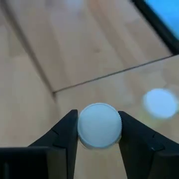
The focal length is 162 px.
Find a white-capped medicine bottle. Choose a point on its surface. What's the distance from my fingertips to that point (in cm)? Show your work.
Where the fingertips would meet: at (99, 119), depth ~ 11.0 cm
White-capped medicine bottle: at (99, 126), depth ~ 9.3 cm
Ahead = object depth - fingertip depth = 9.3 - 11.0 = -1.7 cm
Right of the fingertips ~ -0.2 cm
Down from the fingertips ~ 0.1 cm
Total distance = sqrt(ahead**2 + right**2 + down**2) = sqrt((-1.7)**2 + (-0.2)**2 + 0.1**2) = 1.7 cm
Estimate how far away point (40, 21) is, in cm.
35.6
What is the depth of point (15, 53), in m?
0.31
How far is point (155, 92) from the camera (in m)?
0.14
